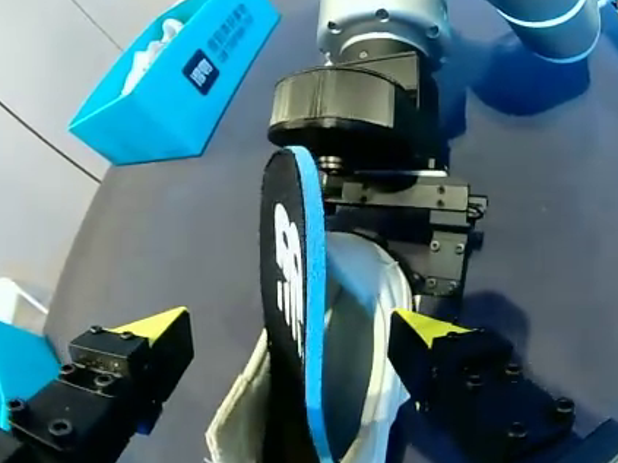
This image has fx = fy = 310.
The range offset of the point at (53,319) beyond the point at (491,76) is seven inches.
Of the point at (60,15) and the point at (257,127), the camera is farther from the point at (60,15).
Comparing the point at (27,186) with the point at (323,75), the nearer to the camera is the point at (323,75).
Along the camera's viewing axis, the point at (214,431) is four inches out.
